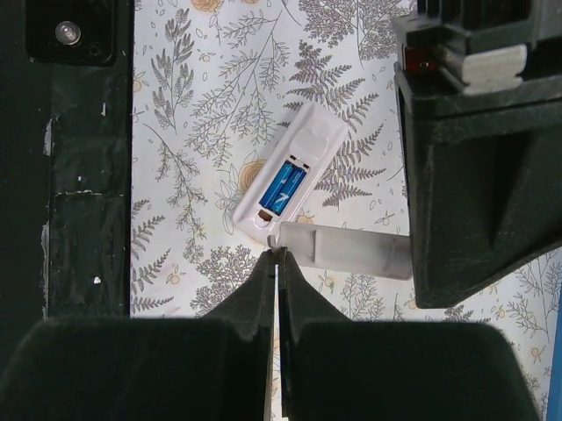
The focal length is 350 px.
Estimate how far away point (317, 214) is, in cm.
32.2
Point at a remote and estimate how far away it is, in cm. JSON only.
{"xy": [291, 171], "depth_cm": 29.8}
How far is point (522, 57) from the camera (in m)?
0.06
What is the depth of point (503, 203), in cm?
9.3
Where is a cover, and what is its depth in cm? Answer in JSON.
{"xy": [348, 247], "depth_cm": 14.2}
